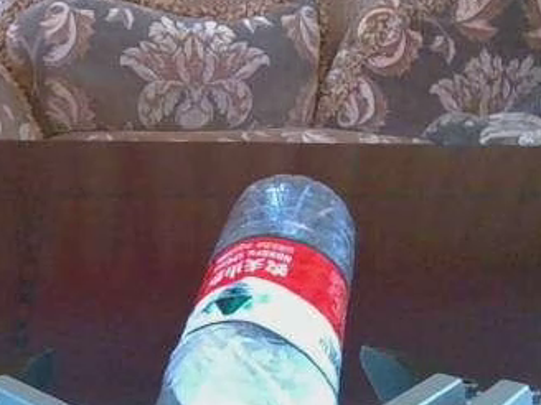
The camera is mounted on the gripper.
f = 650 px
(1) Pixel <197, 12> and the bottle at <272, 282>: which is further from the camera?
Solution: Farther: pixel <197, 12>
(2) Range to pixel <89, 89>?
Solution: I'd say 4.2 ft.
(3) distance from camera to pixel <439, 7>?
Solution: That's 4.7 ft.
